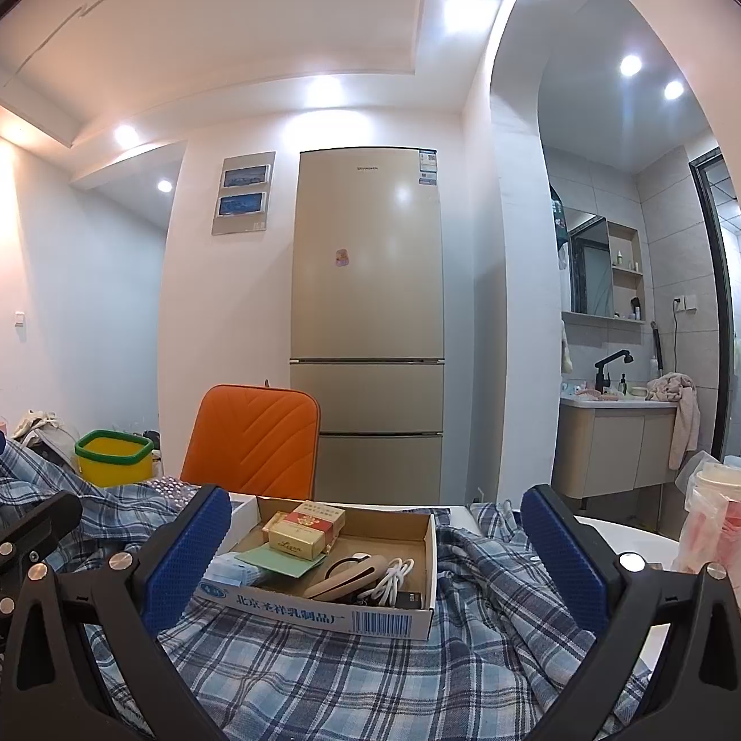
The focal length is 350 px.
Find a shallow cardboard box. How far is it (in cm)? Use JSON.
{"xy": [371, 531], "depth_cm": 42.3}
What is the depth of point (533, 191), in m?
1.182
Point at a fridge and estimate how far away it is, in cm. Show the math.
Position in the image: (369, 261)
Edge pixels: (291, 324), (443, 326)
Size in the image = sqrt((443 - 291)^2 + (326 - 324)^2) = 152 px
True size: about 51.3 cm
Distance = focal length * true size / size in the image = 350 * 51.3 / 152 = 118.1 cm
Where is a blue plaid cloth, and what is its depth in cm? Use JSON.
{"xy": [501, 649], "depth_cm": 21.3}
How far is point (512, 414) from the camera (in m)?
1.245
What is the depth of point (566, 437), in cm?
133.6
